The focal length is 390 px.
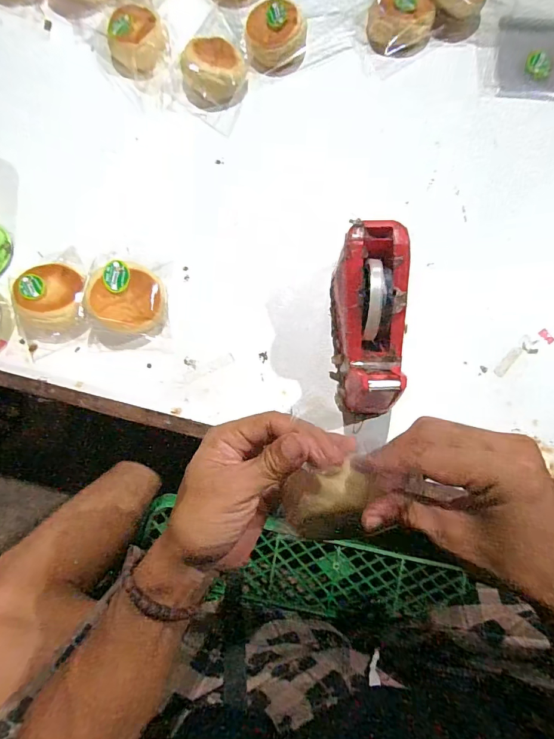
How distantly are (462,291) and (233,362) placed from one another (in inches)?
12.54

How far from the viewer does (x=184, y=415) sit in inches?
19.14

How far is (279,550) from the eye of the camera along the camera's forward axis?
583 mm

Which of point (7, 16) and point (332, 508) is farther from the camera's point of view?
point (7, 16)

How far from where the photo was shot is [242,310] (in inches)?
20.53

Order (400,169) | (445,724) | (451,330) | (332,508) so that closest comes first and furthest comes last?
(332,508) < (445,724) < (451,330) < (400,169)

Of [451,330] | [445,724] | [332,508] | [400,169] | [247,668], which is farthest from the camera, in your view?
[400,169]

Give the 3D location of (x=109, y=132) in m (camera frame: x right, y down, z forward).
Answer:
(-0.242, -0.342, 0.564)

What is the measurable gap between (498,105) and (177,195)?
482 millimetres

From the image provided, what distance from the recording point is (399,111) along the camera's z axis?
567 millimetres

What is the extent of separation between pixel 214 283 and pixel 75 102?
35.0 cm

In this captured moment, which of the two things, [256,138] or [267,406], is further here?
[256,138]

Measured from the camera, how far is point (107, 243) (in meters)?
0.539

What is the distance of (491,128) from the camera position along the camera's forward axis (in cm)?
55.9

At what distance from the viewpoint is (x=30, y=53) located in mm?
581

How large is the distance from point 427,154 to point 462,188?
7.3 cm

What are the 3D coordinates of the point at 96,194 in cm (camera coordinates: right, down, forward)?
(-25.5, -24.6, 55.1)

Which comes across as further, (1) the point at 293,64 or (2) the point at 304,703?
(1) the point at 293,64

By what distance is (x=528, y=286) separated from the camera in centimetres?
51.1

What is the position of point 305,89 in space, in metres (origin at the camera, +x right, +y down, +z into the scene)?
(0.043, -0.414, 0.577)

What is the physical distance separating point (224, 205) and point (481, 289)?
1.207 feet

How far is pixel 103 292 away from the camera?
465 mm

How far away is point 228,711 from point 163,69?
78.5 cm
